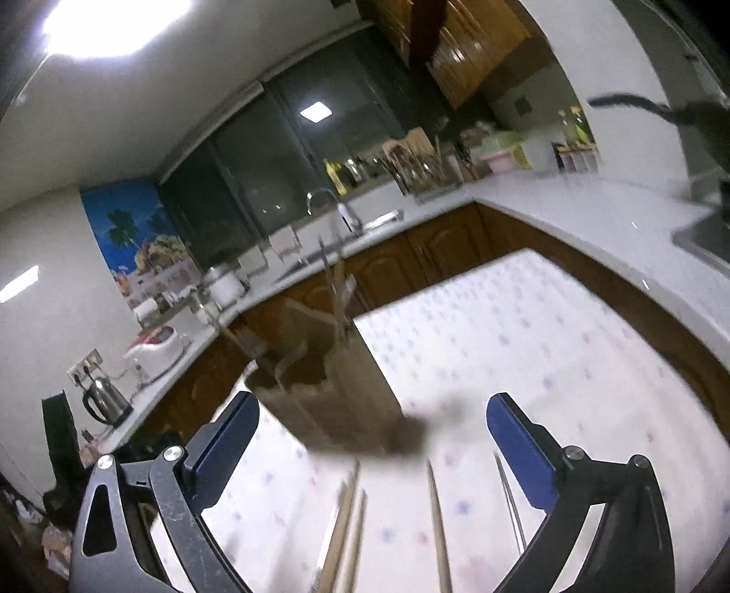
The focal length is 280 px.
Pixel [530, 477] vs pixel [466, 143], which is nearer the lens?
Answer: Pixel [530, 477] is the nearer one.
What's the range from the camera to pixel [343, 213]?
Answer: That's 5.3 feet.
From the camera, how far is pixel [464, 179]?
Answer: Somewhere near 4.8 feet.
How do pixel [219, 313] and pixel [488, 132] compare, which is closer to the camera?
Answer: The closer one is pixel [488, 132].
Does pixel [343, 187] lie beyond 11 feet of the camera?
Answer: no
